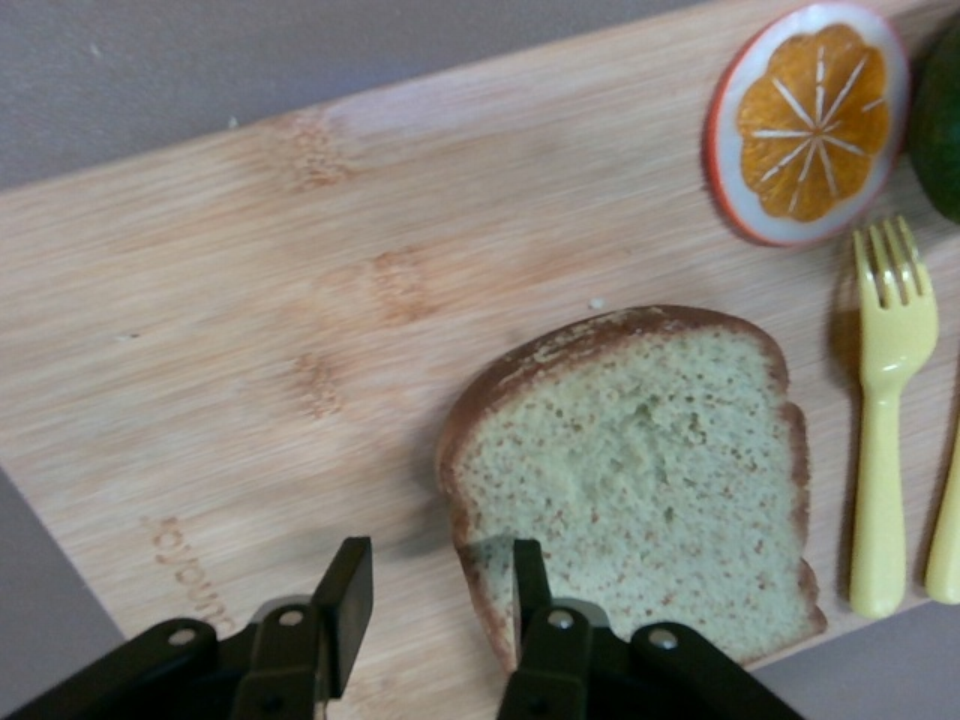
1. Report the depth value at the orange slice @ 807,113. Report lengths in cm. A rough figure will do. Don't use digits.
Fifteen centimetres
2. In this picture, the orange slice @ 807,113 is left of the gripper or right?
Right
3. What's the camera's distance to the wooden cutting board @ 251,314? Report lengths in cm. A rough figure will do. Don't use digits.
Fourteen centimetres
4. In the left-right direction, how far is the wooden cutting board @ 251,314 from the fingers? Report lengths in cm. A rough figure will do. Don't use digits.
Left five centimetres
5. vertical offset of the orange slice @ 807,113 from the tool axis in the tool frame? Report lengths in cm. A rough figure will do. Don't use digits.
Up twelve centimetres
